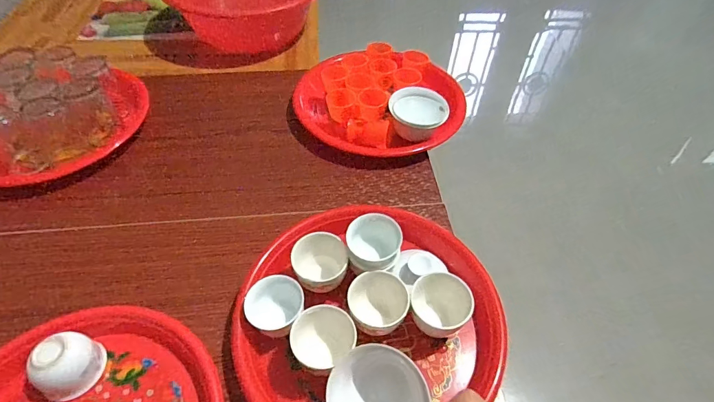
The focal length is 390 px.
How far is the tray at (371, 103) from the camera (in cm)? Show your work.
Edges: (297, 83), (463, 123)
Physical span ≈ 25.3 cm
Span in pixels = √((463 - 297)² + (123 - 83)²) = 171 px
Distance from the camera = focal length × physical span / span in pixels = 390 × 25.3 / 171 = 57.7 cm
